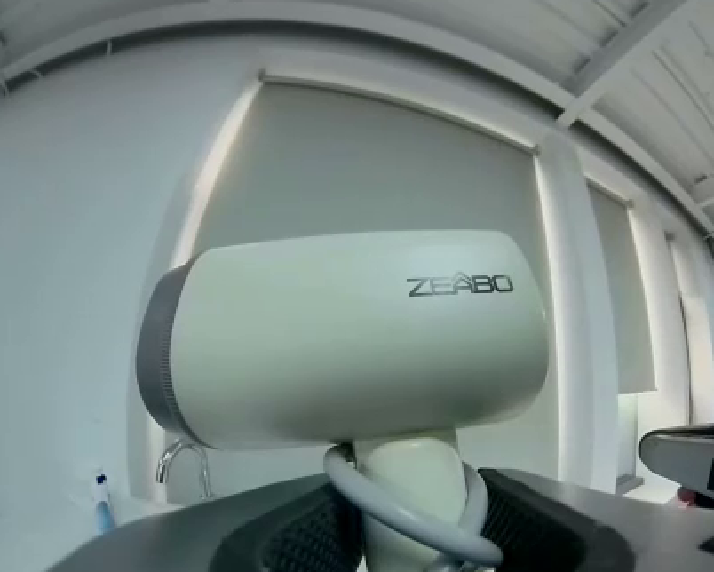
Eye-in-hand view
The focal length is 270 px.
In this image, is the point at (542, 158) over 30 in away from the camera?
(A) No (B) Yes
B
Tell me the distance between the camera and the point at (407, 476).
(A) 0.6 in (B) 2.5 in (C) 1.2 in
B
Tell me how far into the scene the point at (304, 338) sits, measured from the camera.
(A) 9.2 in (B) 2.8 in (C) 5.1 in
B
